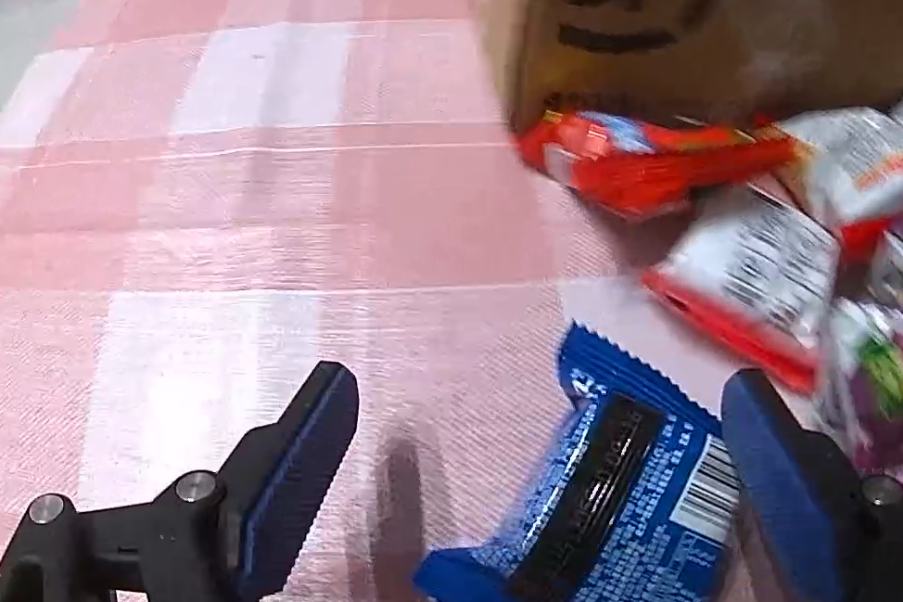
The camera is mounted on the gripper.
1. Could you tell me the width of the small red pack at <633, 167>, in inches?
1.2 in.
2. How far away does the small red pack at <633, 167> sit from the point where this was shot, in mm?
172 mm.
